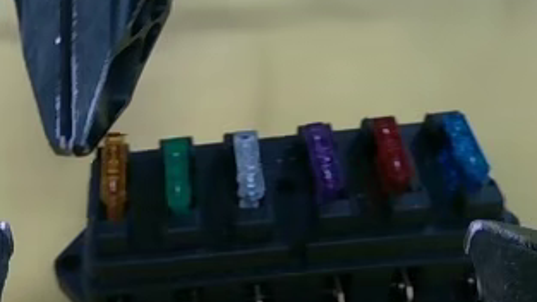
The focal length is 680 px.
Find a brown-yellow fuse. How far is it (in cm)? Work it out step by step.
Position in the image: (115, 174)
Edges: (113, 134), (113, 220)
Size in pixels = 220 − 134 = 86 px
Physical size ≈ 2.0 cm
Depth = focal length × physical size / size in pixels = 680 × 2.0 / 86 = 15.8 cm
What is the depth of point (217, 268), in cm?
14.9
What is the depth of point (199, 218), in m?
0.149
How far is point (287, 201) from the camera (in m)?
0.155
